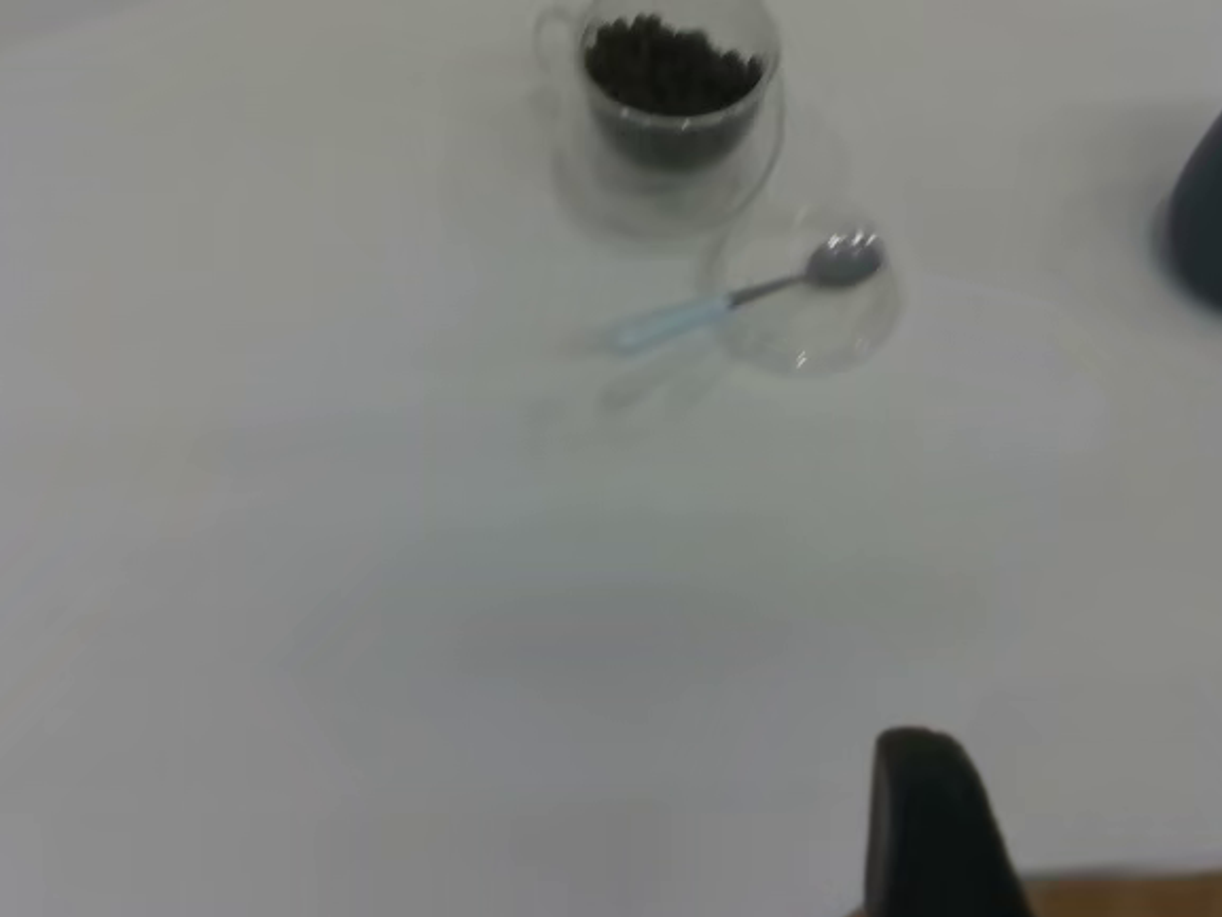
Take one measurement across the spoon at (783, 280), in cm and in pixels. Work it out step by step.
Physical span: about 13.1 cm
Endpoints: (613, 337), (882, 247)
Span in pixels = sqrt((882 - 613)^2 + (337 - 247)^2) = 284 px
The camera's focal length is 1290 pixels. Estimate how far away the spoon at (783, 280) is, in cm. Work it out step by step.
Depth = focal length * physical span / span in pixels = 1290 * 13.1 / 284 = 59.5 cm
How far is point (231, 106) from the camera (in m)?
0.63
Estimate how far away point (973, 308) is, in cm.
58.8
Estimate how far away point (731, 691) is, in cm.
50.3
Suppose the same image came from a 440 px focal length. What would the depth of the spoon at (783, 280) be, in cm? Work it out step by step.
Depth = focal length * physical span / span in pixels = 440 * 13.1 / 284 = 20.3 cm
